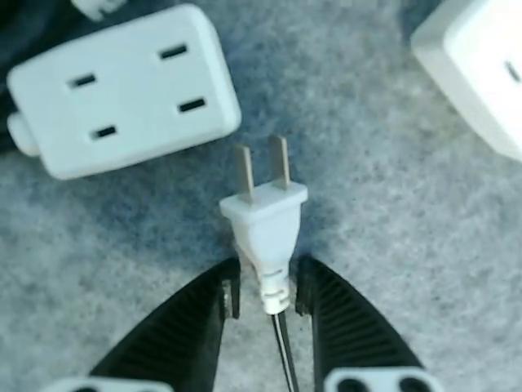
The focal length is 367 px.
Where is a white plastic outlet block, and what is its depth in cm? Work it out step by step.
Pixel: (122, 90)
Edges: (9, 131), (226, 63)
Span in the image = sqrt((226 - 9)^2 + (131 - 63)^2) = 227 px
Actual span: about 5.9 cm
Depth = focal length * actual span / span in the image = 367 * 5.9 / 227 = 9.5 cm
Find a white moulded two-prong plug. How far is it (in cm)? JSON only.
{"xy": [266, 216], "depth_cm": 10.4}
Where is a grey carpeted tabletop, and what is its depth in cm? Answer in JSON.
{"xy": [391, 204], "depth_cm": 12.9}
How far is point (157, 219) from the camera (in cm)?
12.4
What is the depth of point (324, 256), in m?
0.133
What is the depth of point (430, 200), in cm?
13.1
